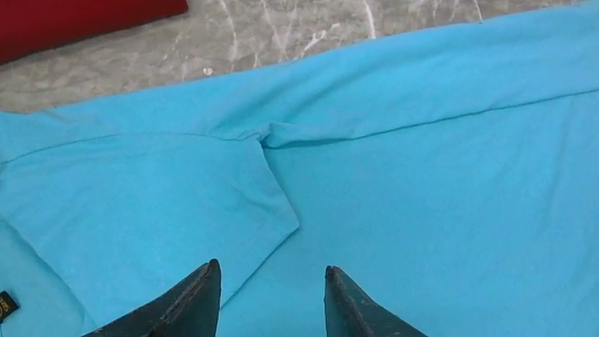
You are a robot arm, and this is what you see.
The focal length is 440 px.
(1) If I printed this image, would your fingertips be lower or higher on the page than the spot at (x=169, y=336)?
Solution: The fingertips are higher in the image.
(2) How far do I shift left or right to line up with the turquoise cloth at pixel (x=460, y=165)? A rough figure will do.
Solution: It's 6 inches to the right.
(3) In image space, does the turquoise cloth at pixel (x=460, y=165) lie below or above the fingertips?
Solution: The turquoise cloth at pixel (x=460, y=165) appears above the fingertips in the shot.
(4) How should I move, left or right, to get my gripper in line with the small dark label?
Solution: Left, that's it.
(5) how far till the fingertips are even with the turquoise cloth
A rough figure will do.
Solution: Estimated 8 inches.
